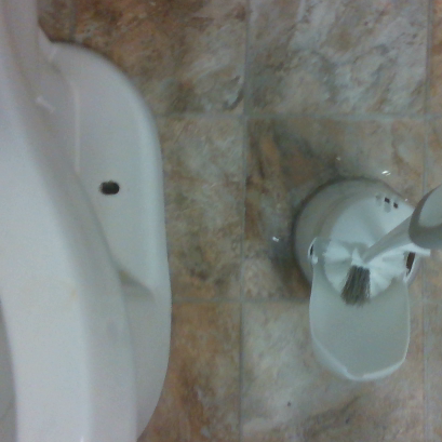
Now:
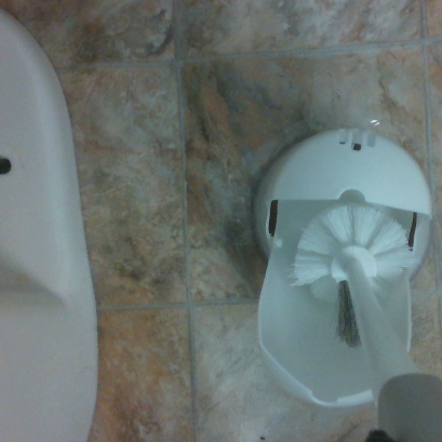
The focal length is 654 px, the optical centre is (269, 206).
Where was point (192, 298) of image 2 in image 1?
[244, 296]
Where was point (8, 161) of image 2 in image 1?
[116, 185]
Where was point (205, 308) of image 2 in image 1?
[253, 302]
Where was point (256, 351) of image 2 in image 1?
[289, 335]
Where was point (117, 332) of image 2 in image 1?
[186, 315]
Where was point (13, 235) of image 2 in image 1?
[115, 239]
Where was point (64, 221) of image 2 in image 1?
[154, 231]
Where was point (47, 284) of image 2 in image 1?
[139, 278]
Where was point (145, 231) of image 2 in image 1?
[211, 242]
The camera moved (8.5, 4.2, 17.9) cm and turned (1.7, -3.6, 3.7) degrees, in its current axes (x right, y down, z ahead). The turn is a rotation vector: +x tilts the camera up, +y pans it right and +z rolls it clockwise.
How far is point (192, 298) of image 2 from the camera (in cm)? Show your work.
Same point in image 1: (244, 296)
Lens distortion: small
Corrected for the turn = (244, 296) rotated by (-1.7, 3.6, -3.7) degrees = (292, 316)
Shift in x = 292 - 192 = 100 px
Pixels from centre = 292 - 269 = 23 px
Depth = (focal length * move right - pixels from centre * move ahead) / shift = (654 * 8.5 - 23 * 17.9) / 100 = (5559 - 411.7) / 100 = 5147.3 / 100 = 51.5 cm
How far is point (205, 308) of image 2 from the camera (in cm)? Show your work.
Same point in image 1: (253, 302)
Lens distortion: small
Corrected for the turn = (253, 302) rotated by (-1.7, 3.6, -3.7) degrees = (301, 321)
Shift in x = 301 - 205 = 96 px
Pixels from centre = 301 - 269 = 32 px
Depth = (focal length * move right - pixels from centre * move ahead) / shift = (654 * 8.5 - 32 * 17.9) / 96 = (5559 - 572.8) / 96 = 4986.2 / 96 = 51.9 cm
